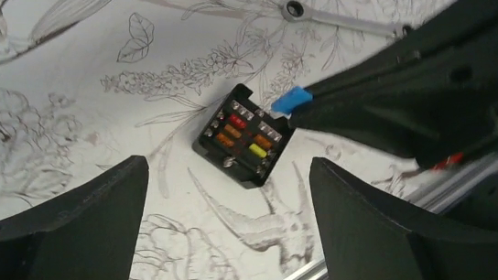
How far forward of the tool tip is the metal wrench located at (341, 19), along the tool axis?
Answer:
approximately 14.3 inches
Align with the fuse box located at (241, 135): left or right?
Answer:
right
Align with the metal wrench located at (341, 19): left or right?
Answer:
right
Distance the end effector must still advance to come level with the fuse box located at (241, 135)?
Answer:
approximately 6.2 inches
